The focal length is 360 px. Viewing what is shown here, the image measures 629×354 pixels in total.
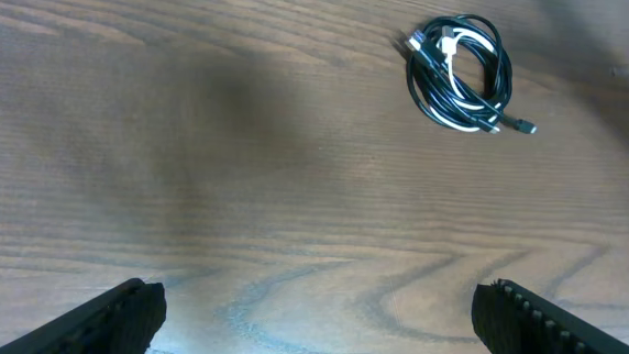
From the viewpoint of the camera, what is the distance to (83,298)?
0.24 meters

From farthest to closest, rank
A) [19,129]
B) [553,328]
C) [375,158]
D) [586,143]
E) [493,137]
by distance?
[586,143] → [493,137] → [375,158] → [19,129] → [553,328]

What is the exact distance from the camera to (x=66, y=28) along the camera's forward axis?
28.0cm

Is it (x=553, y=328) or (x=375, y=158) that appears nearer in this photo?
(x=553, y=328)

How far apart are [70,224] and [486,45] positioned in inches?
16.06

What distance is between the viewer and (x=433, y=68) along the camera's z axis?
1.080ft

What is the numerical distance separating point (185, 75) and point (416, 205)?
23.2 centimetres

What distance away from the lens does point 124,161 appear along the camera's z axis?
0.27m

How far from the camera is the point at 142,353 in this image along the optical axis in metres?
0.10

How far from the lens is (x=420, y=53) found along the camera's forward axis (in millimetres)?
326

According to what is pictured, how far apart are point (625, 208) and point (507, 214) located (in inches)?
6.82

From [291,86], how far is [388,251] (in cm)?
17.0

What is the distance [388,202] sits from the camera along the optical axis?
0.32 meters

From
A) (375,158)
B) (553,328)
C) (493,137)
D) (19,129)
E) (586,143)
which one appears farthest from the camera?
(586,143)

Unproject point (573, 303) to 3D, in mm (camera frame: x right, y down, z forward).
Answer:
(263, 129, 354)

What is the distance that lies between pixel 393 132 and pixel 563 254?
0.22 meters

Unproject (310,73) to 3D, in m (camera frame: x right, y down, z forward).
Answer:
(-0.003, -0.096, 0.330)

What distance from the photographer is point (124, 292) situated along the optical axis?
8.7 cm

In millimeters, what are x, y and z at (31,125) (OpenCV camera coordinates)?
(-204, -37, 258)

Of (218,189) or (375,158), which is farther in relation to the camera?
(375,158)

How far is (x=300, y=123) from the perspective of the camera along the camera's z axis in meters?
0.32

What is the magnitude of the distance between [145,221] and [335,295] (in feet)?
0.52

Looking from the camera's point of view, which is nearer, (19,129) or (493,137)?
(19,129)
